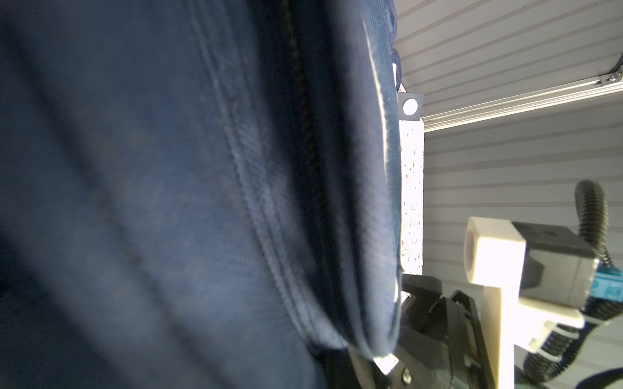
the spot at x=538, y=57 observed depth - 506 mm.
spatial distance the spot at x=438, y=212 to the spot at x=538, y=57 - 426 mm.
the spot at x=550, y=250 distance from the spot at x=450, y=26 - 547 mm.
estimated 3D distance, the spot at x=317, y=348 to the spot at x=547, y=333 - 140 mm.
